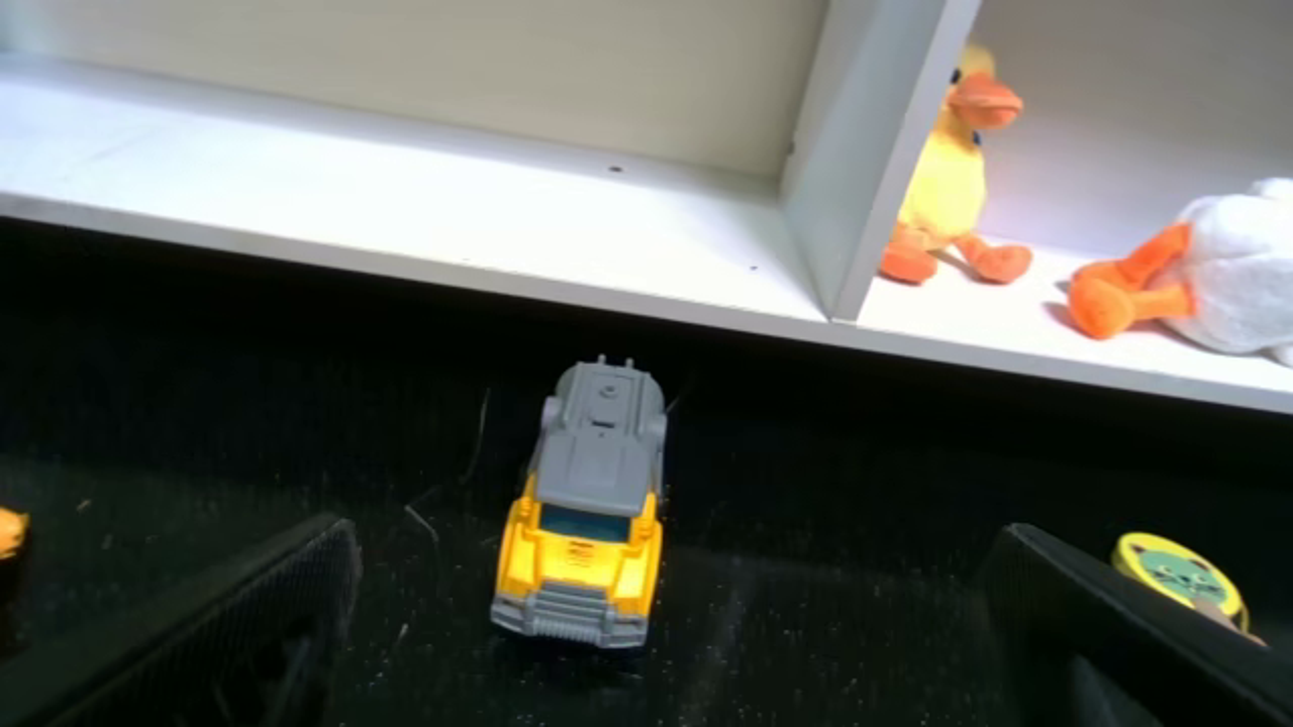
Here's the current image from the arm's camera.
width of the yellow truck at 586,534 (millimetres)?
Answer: About 49 mm.
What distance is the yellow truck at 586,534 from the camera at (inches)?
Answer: Its depth is about 9.2 in.
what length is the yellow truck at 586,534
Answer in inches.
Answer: I'd say 4.3 in.
